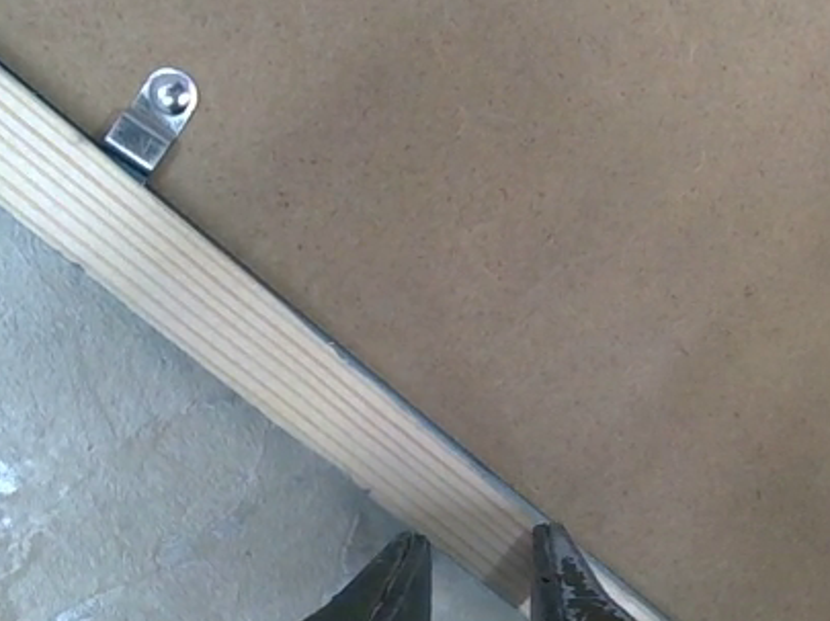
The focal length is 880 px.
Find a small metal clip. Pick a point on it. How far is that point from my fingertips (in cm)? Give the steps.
Where the fingertips would meet: at (481, 547), depth ≈ 14.8 cm
Small metal clip: at (148, 123), depth ≈ 13.6 cm
Forward = object depth - fingertip depth = 13.6 - 14.8 = -1.2 cm
Right of the fingertips ≈ -5.1 cm
Down from the fingertips ≈ -6.7 cm
Distance = √(forward² + right² + down²) = √((-1.2)² + (-5.1)² + (-6.7)²) = 8.5 cm
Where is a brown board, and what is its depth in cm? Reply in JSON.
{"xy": [747, 185], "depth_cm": 16.1}
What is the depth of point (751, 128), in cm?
15.9
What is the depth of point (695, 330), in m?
0.164
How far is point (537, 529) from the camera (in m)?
0.145
